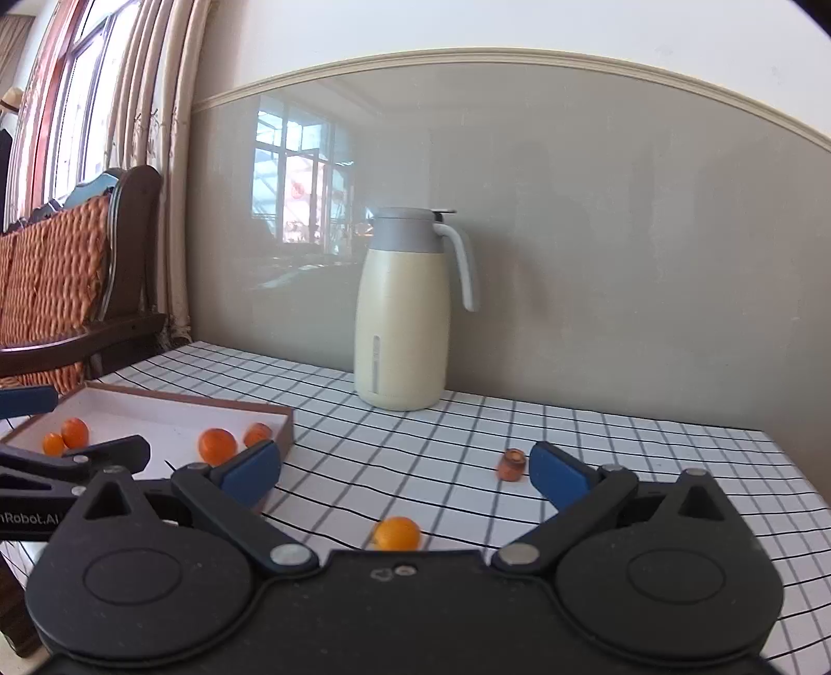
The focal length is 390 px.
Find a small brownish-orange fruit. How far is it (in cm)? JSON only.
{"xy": [513, 465], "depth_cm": 37.5}
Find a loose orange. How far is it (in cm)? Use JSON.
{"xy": [398, 534], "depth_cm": 26.8}
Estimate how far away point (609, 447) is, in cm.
44.4
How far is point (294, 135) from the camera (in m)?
0.62
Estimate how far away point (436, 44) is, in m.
0.51
